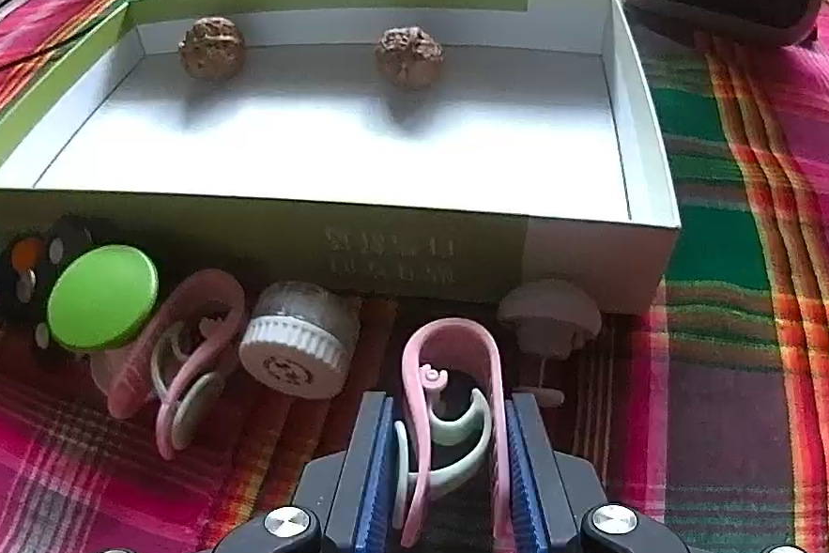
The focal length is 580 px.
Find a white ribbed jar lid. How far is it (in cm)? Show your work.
Position in the image: (297, 354)
Edge pixels: (248, 322), (351, 356)
Apparent size = √((351 − 248)² + (356 − 322)²) = 108 px
Physical size ≈ 2.5 cm
Distance = focal length × physical size ÷ apparent size = 580 × 2.5 ÷ 108 = 13.4 cm
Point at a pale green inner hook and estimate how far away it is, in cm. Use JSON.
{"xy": [452, 425], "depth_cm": 11.4}
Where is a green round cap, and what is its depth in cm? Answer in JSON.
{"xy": [104, 296], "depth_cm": 12.8}
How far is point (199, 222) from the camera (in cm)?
14.4
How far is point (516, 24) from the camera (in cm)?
23.6
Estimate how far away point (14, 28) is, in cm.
33.6
